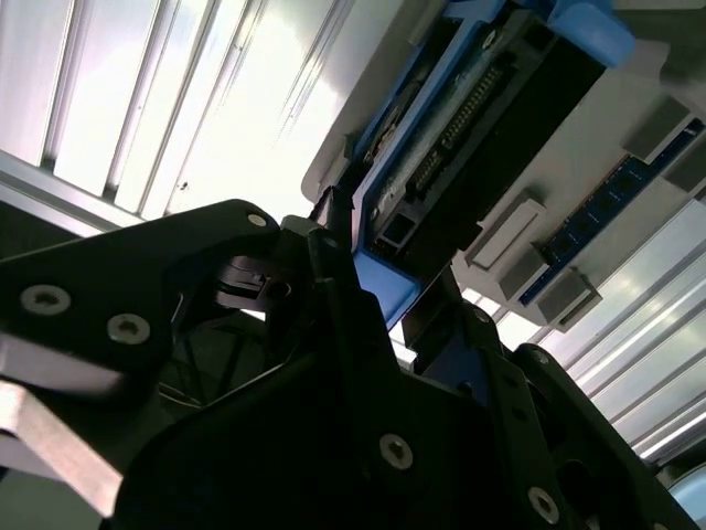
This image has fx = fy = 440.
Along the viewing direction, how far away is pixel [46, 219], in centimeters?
The scene depth at pixel [46, 219] is 29.3 centimeters.
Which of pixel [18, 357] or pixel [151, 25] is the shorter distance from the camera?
Of pixel [18, 357] and pixel [151, 25], the lower depth value goes to pixel [18, 357].
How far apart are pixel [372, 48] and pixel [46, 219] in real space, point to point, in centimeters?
The actual distance between pixel [372, 48] and pixel [46, 219] is close to 24.2 centimeters.
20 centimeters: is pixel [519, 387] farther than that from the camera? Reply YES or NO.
NO
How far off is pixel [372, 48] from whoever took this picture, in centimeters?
The depth of pixel [372, 48] is 23.4 centimeters.
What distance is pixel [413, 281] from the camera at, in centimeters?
Looking through the camera, pixel [413, 281] is about 12.3 centimeters away.
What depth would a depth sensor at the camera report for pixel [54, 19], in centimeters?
Looking through the camera, pixel [54, 19] is about 23.3 centimeters away.
